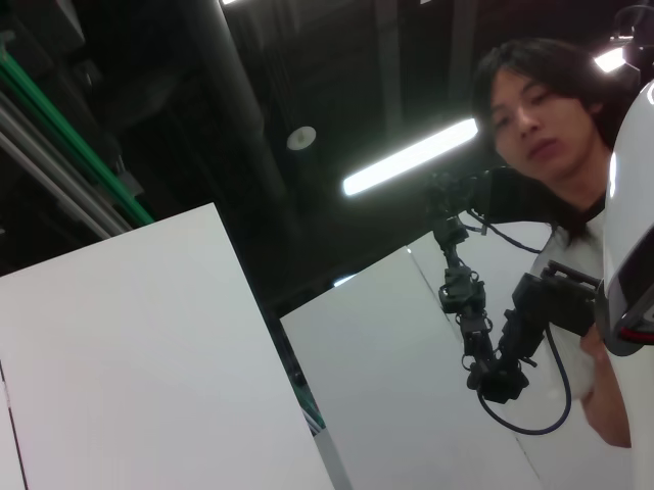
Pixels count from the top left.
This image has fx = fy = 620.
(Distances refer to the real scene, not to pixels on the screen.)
Input: Measure the point at x=524, y=127 to the point at x=447, y=382, straight line.
Output: 0.71 m
Input: dist the point at x=186, y=322 to the point at x=354, y=297?
Output: 0.78 m
Input: Tell me the distance between the camera and the point at x=140, y=80.
Output: 2.58 m
Input: How much extra depth does the point at x=447, y=382 have over the point at x=99, y=258?
Output: 0.51 m
